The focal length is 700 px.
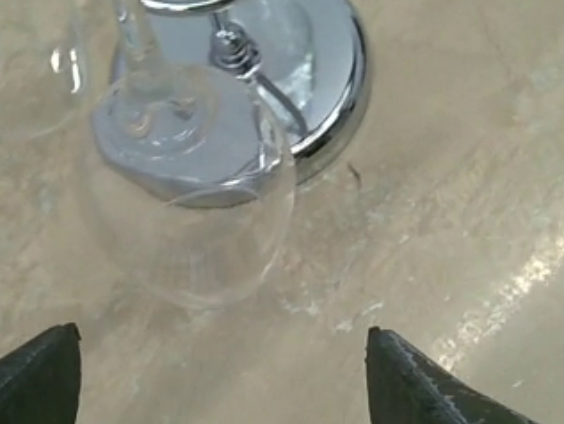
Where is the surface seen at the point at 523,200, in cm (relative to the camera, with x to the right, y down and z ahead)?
(12.2, -0.6, 35.5)

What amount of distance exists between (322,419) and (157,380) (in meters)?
0.084

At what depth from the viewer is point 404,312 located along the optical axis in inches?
13.40

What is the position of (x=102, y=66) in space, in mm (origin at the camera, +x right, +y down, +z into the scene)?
(-108, -86, 413)

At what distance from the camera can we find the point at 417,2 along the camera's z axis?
0.407 meters

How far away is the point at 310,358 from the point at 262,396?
2.9 centimetres

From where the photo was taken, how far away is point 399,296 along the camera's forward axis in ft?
1.127

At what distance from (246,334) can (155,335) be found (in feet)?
0.153

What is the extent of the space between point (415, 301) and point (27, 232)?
212 mm

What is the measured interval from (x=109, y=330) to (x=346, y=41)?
0.649ft

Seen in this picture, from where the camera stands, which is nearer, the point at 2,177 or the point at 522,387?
the point at 522,387

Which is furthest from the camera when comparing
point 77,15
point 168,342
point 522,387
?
point 77,15

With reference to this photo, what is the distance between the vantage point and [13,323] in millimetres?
359

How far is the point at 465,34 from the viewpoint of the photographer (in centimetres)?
39.5

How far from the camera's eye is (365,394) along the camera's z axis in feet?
1.075

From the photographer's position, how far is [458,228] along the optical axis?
35.3 cm

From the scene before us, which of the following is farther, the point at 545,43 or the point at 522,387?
the point at 545,43

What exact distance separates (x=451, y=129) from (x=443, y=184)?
0.032 meters

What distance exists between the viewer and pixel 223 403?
33.3 centimetres

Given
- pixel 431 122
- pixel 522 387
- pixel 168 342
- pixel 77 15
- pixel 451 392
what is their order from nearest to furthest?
1. pixel 451 392
2. pixel 522 387
3. pixel 168 342
4. pixel 431 122
5. pixel 77 15

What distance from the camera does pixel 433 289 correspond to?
0.343 meters

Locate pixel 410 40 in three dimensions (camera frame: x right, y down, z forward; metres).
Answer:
(0.072, -0.097, 0.398)

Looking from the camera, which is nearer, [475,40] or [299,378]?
[299,378]
